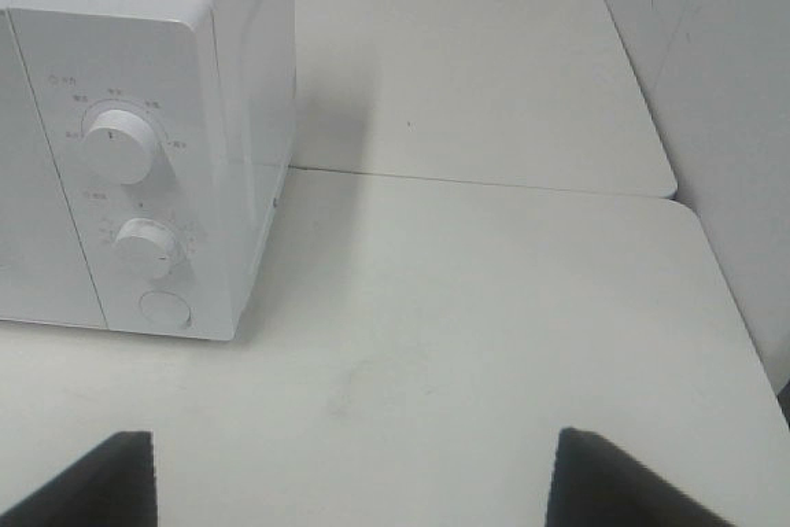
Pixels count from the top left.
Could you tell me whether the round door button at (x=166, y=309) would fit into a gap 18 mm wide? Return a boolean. false
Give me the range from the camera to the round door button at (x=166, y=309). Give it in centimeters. 46.5 cm
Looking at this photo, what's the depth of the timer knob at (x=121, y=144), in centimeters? 36.0 cm
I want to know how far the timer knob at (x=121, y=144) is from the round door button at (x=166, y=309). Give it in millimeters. 137 mm
